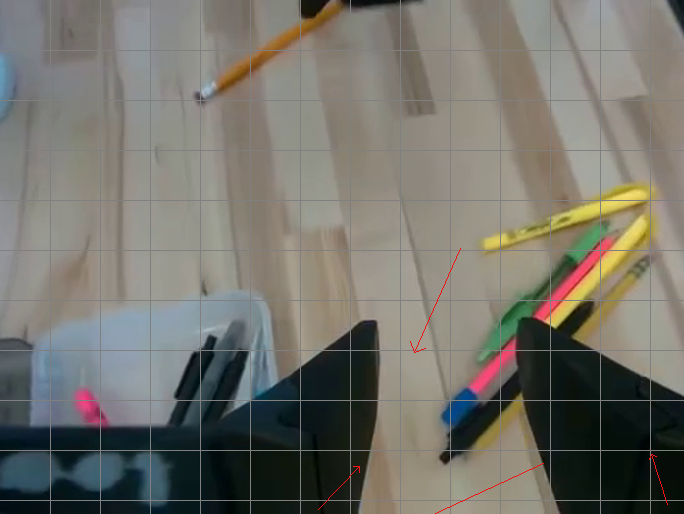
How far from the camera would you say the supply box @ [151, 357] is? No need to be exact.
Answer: The depth is 30 cm.
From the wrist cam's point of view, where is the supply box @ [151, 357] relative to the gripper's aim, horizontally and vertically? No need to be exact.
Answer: I'd say 18 cm to the left and 10 cm down.
